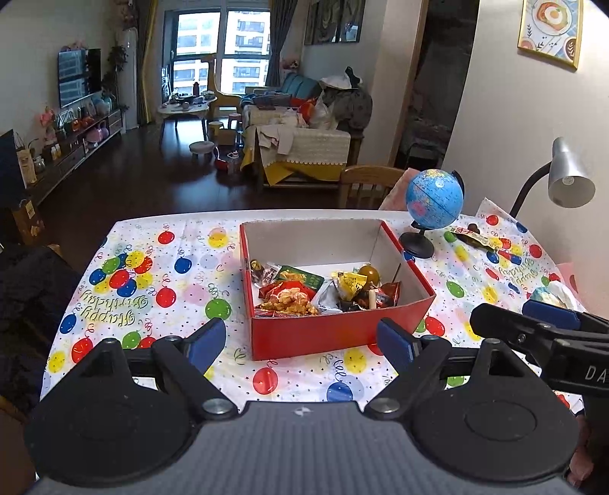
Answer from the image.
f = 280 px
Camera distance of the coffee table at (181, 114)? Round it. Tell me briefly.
The camera is separated from the coffee table at (181, 114) by 2.8 metres.

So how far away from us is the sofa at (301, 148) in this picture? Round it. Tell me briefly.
The sofa at (301, 148) has a depth from the camera of 2.0 metres.

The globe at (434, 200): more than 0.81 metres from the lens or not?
no

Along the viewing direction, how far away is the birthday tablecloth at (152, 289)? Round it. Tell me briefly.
The distance between the lens and the birthday tablecloth at (152, 289) is 0.5 metres.

